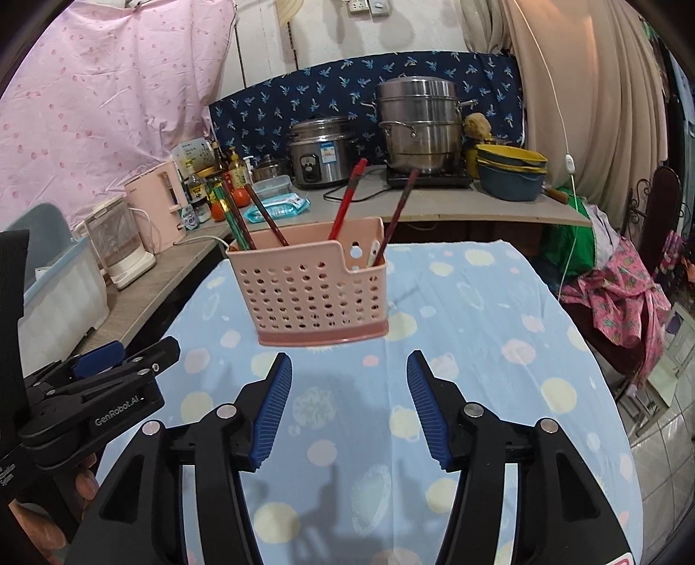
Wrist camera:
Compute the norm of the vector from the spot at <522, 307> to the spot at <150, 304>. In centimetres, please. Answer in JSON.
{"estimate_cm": 66.3}
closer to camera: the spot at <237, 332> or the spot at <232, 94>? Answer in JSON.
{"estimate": "spot at <237, 332>"}
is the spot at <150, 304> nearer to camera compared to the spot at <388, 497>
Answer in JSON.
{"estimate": false}
